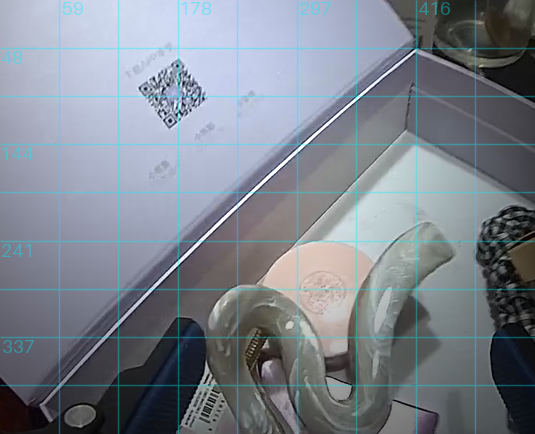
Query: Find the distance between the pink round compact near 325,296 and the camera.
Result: 0.170m.
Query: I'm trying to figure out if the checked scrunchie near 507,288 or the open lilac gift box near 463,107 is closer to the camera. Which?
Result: The checked scrunchie.
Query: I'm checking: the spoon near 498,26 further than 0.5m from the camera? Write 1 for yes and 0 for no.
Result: 0
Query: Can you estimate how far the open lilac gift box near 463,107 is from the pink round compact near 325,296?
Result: 0.112m.
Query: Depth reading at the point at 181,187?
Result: 0.151m.
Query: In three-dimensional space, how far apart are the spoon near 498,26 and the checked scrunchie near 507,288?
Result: 0.182m.
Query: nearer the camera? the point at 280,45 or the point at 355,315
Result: The point at 355,315.
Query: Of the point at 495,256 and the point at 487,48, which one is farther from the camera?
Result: The point at 487,48.
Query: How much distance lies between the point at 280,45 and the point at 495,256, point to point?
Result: 0.124m.
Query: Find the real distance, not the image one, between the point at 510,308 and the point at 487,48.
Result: 0.183m.
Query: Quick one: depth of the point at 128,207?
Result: 0.145m.
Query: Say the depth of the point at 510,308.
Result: 0.158m.
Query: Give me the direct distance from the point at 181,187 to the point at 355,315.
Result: 0.071m.
